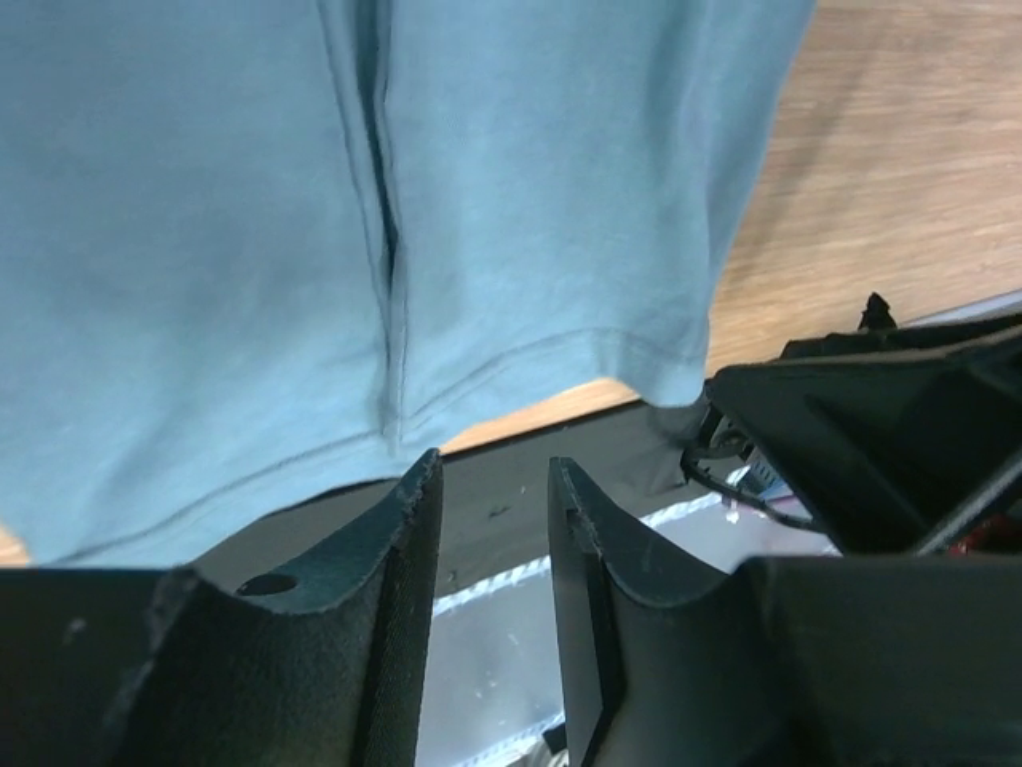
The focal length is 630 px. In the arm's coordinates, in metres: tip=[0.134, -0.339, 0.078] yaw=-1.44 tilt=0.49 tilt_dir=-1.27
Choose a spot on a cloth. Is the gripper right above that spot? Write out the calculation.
Cloth: at (313, 238)
Spot straight below the gripper: (412, 332)
Gap right in the image: about -0.020 m
Gap up in the image: about 0.031 m
Image right, in the arm's axes = (cos(yaw), sin(yaw)) = (cos(-1.44), sin(-1.44)) = (0.130, -0.991)
Image up, in the arm's axes = (-sin(yaw), cos(yaw)) = (0.991, 0.130)
Move = gap right * image right + gap up * image up = -0.020 * (0.130, -0.991) + 0.031 * (0.991, 0.130) = (0.028, 0.024) m
Target = tip + move = (0.134, -0.339) + (0.028, 0.024) = (0.162, -0.315) m
Length of the move = sqrt(0.028^2 + 0.024^2) = 0.037 m
Lined up (within 0.02 m)? 0.037 >= 0.02, so no
